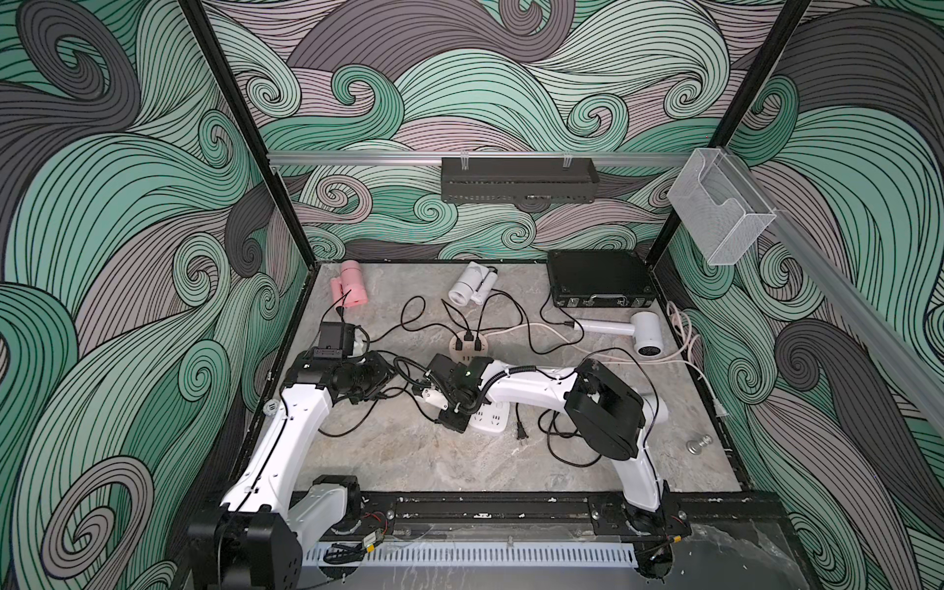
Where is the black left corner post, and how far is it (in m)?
(277, 183), 1.015 m
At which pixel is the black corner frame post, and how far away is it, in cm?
(662, 246), 119.2 cm
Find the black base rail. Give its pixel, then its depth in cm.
(560, 516), 75.9 cm
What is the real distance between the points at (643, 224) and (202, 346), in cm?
126.4
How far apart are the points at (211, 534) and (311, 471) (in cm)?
46.2
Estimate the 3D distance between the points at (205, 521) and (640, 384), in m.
0.926
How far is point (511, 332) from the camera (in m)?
1.046
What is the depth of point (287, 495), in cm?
44.0
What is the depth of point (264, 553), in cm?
37.8
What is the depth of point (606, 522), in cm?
73.3
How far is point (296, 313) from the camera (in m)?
1.148
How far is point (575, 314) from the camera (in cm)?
109.2
